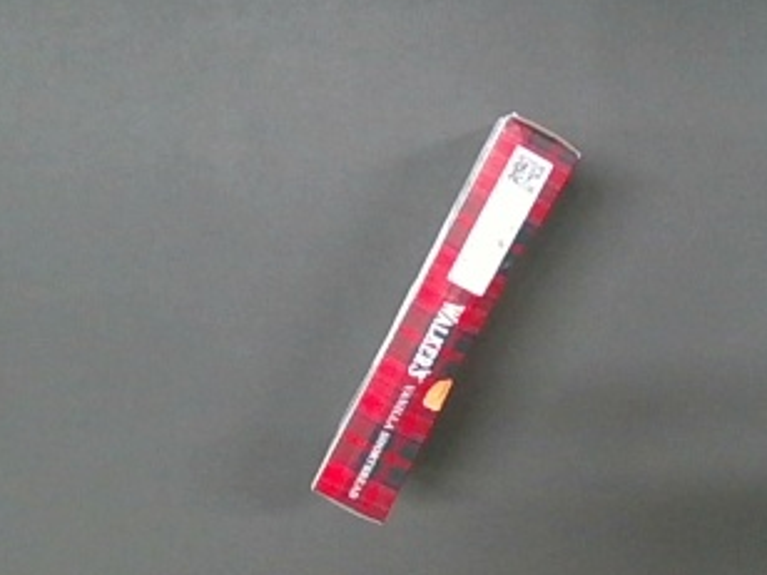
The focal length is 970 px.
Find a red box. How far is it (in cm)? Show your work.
Location: (521, 172)
Endpoints: (341, 506), (544, 129)
Apparent size = sqrt((544 - 341)**2 + (506 - 129)**2) = 428 px
Real size ~ 21.5 cm
Depth = focal length * real size / apparent size = 970 * 21.5 / 428 = 48.7 cm
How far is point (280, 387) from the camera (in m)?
0.565
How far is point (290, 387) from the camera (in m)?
0.565
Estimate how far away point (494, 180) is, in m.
0.468
